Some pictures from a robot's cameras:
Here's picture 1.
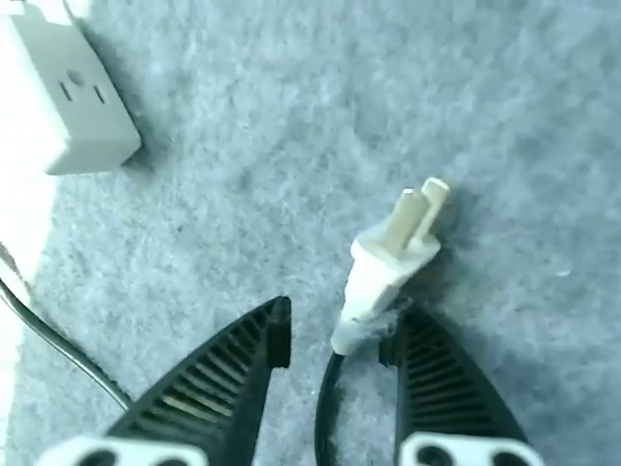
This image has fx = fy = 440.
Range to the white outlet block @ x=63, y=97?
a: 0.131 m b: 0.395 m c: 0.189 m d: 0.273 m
a
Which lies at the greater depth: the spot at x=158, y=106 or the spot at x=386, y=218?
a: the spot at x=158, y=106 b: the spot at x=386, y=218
a
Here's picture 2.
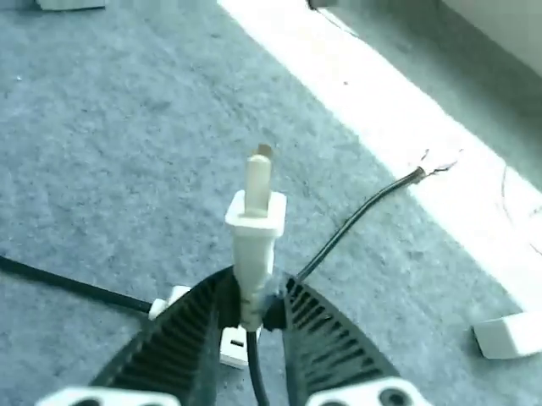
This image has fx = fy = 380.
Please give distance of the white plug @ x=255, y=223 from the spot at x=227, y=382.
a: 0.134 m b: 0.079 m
a
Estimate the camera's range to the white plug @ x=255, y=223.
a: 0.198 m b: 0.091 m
b
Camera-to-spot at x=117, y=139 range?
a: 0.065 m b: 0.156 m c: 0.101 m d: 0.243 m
d
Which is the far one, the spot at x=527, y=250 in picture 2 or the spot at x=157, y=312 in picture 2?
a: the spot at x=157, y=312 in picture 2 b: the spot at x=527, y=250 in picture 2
b
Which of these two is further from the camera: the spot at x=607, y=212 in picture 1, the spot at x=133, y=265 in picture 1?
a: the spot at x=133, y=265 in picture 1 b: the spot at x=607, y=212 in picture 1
a
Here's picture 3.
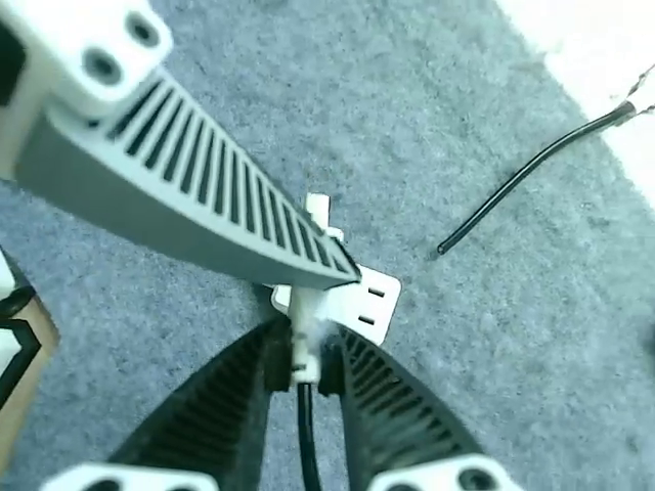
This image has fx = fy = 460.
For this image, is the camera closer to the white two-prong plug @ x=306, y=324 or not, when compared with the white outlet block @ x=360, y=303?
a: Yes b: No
a
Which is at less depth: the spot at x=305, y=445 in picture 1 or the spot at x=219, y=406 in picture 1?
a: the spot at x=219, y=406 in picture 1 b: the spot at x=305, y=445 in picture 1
a
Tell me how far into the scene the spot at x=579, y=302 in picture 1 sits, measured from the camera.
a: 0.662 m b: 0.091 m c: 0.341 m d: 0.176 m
b
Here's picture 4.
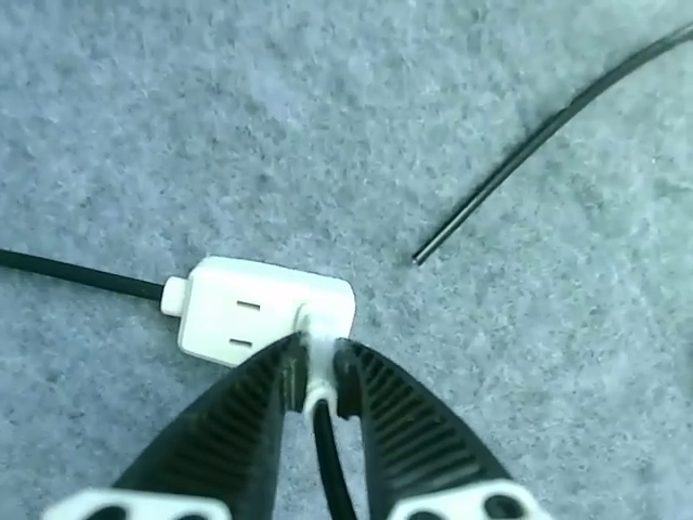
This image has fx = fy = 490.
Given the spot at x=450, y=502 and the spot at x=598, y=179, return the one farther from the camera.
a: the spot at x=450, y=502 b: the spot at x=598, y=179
b
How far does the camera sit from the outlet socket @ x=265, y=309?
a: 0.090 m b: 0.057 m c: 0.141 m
c
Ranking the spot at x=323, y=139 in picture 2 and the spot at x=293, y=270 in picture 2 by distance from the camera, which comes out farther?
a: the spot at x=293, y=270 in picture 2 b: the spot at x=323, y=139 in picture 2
b
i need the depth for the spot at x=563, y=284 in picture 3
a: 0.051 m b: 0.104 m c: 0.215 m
c
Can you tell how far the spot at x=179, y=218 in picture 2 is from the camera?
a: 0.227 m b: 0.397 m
a
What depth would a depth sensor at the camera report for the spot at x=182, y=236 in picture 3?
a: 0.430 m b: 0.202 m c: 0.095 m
c
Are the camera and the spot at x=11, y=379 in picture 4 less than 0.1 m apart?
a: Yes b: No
b
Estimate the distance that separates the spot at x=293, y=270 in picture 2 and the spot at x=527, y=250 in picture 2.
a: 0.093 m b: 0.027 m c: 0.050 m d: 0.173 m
d
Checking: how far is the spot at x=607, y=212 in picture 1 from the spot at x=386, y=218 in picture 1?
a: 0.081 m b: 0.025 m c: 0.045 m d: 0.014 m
c
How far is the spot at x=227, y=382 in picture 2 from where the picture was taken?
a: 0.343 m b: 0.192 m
b
